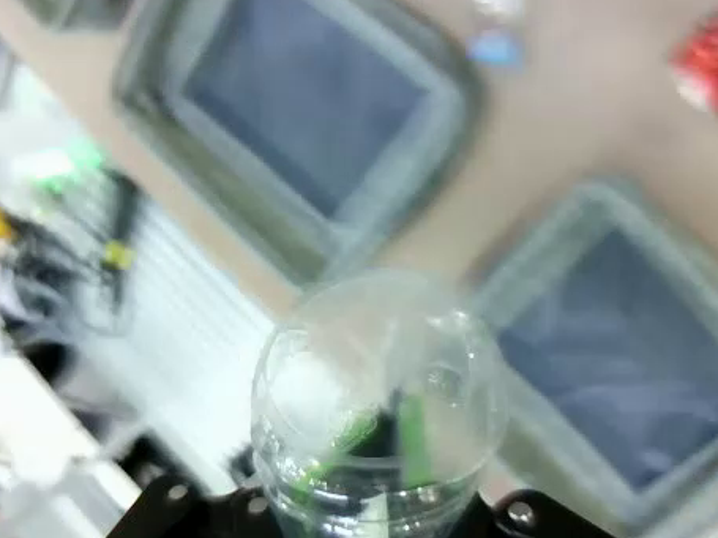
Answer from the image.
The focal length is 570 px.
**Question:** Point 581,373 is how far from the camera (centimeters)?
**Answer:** Around 48 centimeters

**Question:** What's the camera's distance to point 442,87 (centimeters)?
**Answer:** Around 38 centimeters

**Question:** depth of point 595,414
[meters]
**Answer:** Around 0.48 meters

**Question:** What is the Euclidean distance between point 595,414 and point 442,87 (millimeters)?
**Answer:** Around 314 millimeters

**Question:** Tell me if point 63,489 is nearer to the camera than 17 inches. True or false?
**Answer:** False

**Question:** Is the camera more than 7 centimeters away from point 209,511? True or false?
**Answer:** True

